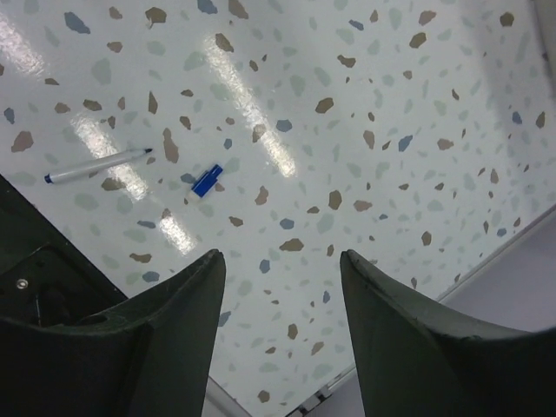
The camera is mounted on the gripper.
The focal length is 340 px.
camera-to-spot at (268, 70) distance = 31 cm
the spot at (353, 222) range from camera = 38 cm
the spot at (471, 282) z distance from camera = 48 cm
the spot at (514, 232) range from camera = 45 cm
